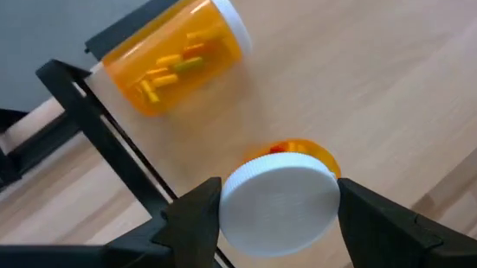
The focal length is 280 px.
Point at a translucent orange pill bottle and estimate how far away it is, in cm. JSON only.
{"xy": [191, 42], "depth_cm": 15.0}
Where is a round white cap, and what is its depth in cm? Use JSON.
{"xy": [280, 191], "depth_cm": 9.6}
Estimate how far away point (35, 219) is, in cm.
29.0
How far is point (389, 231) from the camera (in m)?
0.07
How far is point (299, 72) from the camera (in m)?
0.19
